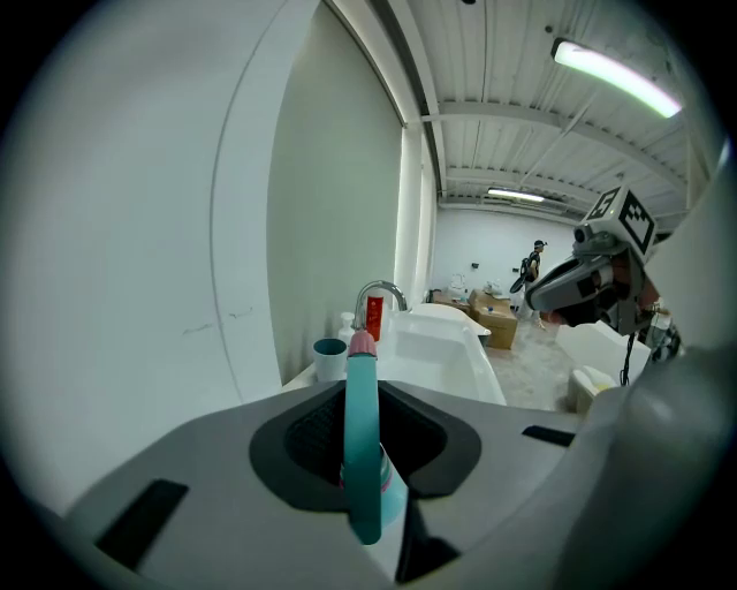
Q1. From the camera's point of view, which is nearer: the spot at pixel (422, 357) or the spot at pixel (396, 405)?
A1. the spot at pixel (396, 405)

Q2. camera to the spot at pixel (240, 384) distance pls
A2. about 0.242 metres

Q3. Camera-to-spot at pixel (449, 311) range?
A3. about 1.868 metres

Q4. Find the distance between the spot at pixel (374, 257) and the camera.
A4. about 1.138 metres

